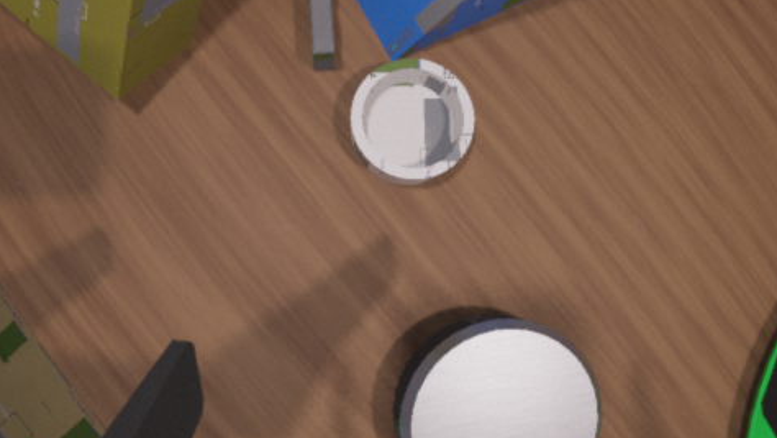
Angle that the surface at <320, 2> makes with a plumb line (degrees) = 90
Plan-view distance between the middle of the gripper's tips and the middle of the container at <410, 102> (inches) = 3.2
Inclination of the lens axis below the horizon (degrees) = 83
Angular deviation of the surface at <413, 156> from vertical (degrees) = 90
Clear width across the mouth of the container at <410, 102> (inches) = 1.7
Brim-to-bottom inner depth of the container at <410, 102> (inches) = 0.8
